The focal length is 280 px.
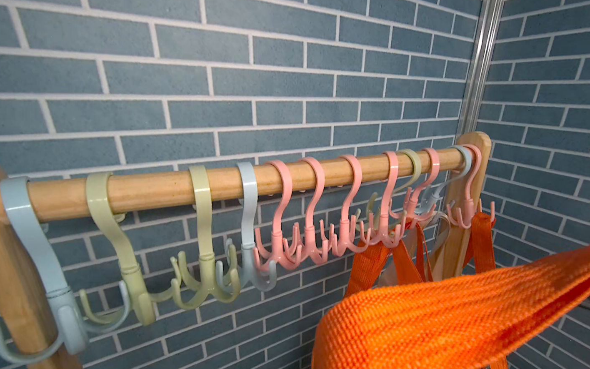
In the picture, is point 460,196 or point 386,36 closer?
point 460,196

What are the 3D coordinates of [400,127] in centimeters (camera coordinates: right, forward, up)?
(24.3, 63.4, 11.8)

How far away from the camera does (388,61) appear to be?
56.8 cm

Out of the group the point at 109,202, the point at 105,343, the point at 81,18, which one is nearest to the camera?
the point at 109,202

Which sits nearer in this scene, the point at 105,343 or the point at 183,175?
the point at 183,175

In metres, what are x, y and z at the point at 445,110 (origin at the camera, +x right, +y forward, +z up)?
(0.380, 0.693, 0.170)

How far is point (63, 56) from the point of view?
0.354 metres

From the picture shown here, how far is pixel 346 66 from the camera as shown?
0.525 metres

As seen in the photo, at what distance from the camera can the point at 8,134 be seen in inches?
13.70

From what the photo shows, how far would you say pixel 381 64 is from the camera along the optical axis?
561 millimetres

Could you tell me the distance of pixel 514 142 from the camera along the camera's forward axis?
636 millimetres

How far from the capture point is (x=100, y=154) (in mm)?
391

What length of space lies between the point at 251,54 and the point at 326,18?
142 mm

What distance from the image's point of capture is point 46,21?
343 mm

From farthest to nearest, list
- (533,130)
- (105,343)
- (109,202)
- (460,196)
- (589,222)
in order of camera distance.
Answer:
1. (533,130)
2. (589,222)
3. (105,343)
4. (460,196)
5. (109,202)

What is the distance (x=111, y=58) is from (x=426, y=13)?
558mm

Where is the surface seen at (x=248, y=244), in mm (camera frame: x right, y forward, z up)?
(-49, 302, -63)

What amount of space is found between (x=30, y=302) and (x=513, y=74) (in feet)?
2.866

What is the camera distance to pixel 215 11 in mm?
409

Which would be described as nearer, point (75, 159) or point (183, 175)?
point (183, 175)

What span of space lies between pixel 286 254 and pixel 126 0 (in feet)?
1.087

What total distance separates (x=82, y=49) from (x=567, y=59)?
0.812m
